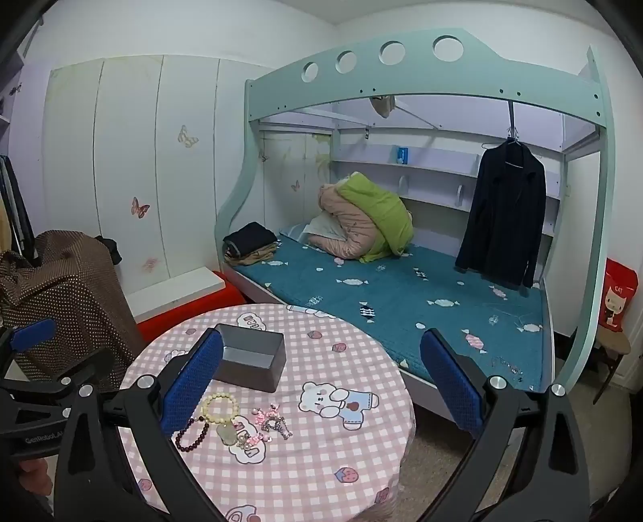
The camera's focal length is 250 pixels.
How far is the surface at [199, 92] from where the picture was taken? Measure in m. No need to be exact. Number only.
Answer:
1.14
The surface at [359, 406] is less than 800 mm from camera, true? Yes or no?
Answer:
yes
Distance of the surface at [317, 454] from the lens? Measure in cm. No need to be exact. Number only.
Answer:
28
